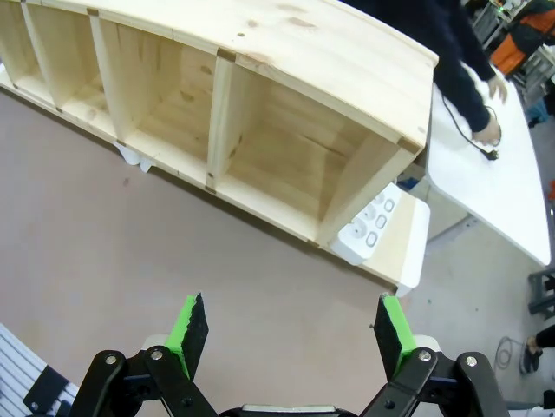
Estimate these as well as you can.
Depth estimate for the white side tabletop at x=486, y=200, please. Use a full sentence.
Relative to the camera, the white side tabletop at x=486, y=200 sits at a depth of 80.0 cm.
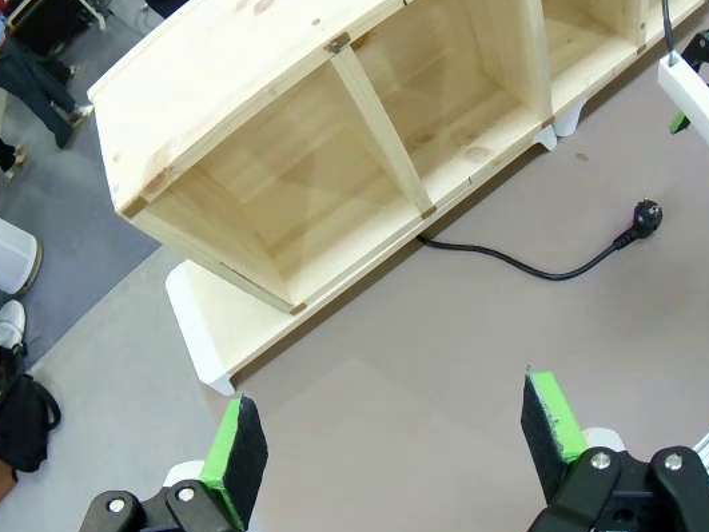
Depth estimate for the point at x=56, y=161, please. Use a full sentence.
Relative to the camera, the point at x=56, y=161 sits at a depth of 283.7 cm.
